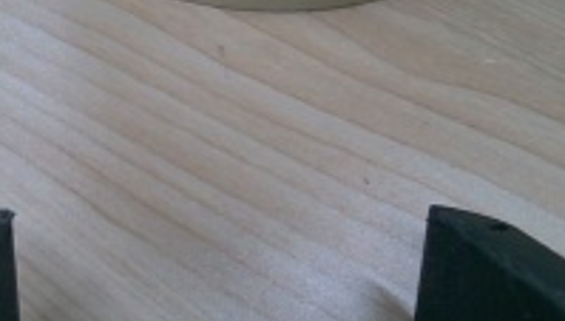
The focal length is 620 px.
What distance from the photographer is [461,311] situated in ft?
0.28

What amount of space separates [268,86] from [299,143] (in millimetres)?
16

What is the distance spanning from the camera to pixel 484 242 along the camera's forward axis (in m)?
0.08

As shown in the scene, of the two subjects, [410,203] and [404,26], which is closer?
[410,203]

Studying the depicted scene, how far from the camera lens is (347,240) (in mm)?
118

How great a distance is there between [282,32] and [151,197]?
5.3cm

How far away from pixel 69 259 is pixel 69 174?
18mm

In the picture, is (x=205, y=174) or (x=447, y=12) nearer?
(x=205, y=174)

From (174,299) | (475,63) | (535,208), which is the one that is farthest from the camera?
(475,63)

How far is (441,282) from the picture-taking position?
91mm

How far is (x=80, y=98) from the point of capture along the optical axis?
0.13 meters

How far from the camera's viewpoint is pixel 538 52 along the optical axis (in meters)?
0.15

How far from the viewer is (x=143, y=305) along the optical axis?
0.10m

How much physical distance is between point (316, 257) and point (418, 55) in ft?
0.19

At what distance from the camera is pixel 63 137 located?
0.397 feet

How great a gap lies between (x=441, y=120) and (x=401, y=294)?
0.04 m

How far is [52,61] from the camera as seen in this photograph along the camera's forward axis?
0.432 feet

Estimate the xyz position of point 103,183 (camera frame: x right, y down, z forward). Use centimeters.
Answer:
(-3.5, 0.4, 11.6)

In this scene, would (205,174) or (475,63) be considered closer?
(205,174)

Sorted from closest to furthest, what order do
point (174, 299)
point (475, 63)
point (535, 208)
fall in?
point (174, 299) → point (535, 208) → point (475, 63)

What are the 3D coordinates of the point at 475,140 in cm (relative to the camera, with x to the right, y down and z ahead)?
(3.8, -0.4, 13.6)

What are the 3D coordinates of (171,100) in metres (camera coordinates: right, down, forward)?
(-0.024, -0.013, 0.130)
